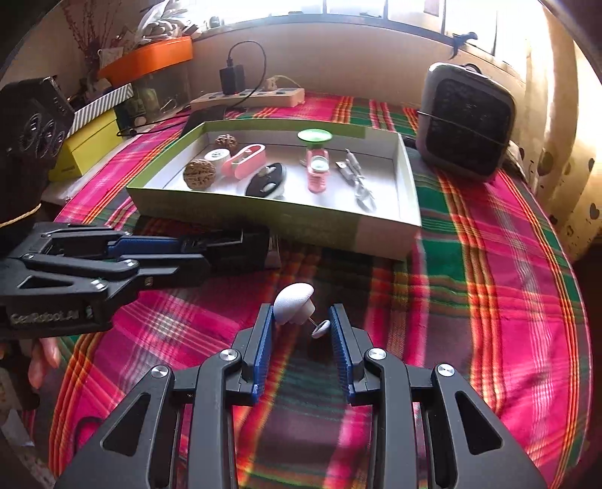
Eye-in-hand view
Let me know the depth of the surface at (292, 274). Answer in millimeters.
approximately 146mm

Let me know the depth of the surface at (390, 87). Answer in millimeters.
approximately 412mm

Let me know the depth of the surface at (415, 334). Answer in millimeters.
approximately 118mm

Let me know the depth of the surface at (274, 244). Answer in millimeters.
approximately 149mm

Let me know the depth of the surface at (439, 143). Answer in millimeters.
approximately 208mm

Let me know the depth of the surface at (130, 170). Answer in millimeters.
approximately 261mm

